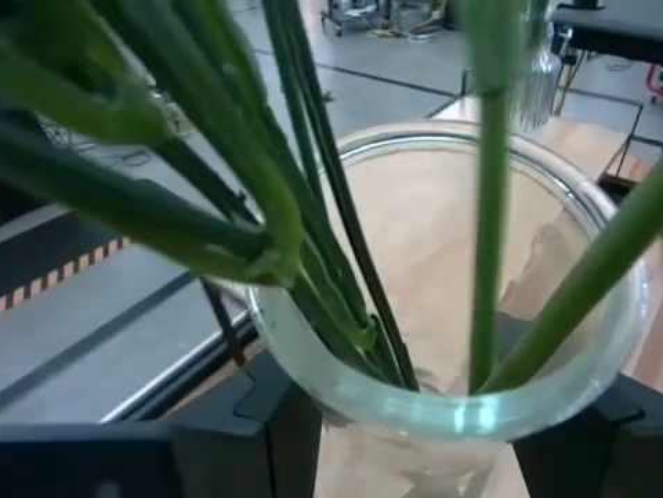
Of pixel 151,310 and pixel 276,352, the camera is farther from pixel 151,310.
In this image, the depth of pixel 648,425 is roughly 5 cm.
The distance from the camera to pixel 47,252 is 219 cm.
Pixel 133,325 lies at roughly 175 cm from the camera.
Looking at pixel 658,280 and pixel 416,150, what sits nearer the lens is pixel 416,150.
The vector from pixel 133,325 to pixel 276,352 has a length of 186 cm.
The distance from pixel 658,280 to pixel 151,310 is 173 cm.
